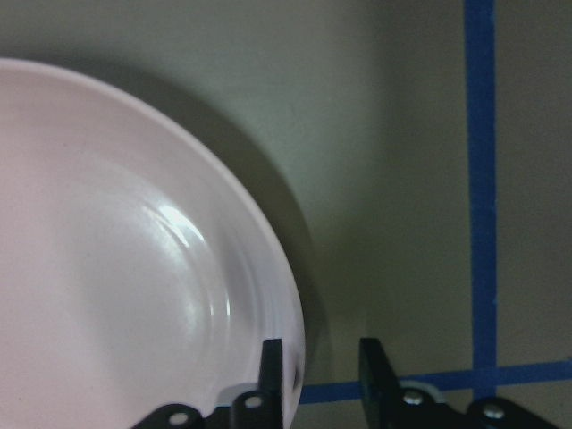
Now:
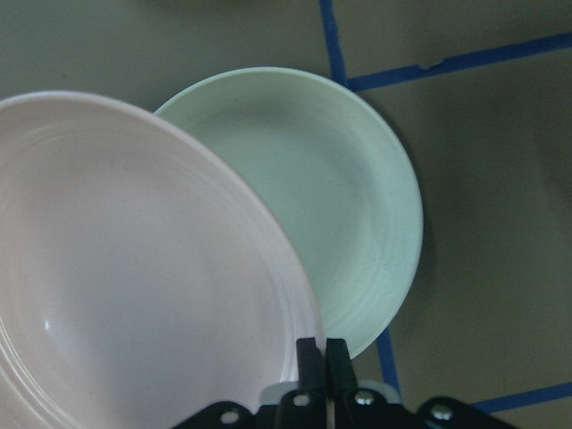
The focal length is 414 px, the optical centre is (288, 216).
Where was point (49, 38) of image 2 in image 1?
out of view
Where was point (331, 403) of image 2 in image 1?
on the gripper
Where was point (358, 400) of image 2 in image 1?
on the gripper
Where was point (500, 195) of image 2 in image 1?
out of view
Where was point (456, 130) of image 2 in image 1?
out of view
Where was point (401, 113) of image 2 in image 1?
out of view
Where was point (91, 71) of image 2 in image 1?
out of view
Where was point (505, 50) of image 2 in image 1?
out of view
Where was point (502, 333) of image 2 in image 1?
out of view
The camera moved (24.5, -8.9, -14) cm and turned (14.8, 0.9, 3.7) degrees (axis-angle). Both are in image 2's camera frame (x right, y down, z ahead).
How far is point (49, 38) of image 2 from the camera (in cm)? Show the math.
In image 1: out of view, so can't triangulate
Depth ~ 28.6 cm
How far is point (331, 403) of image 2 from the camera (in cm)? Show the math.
In image 1: it moves with the camera, so can't triangulate
Depth ~ 13.1 cm
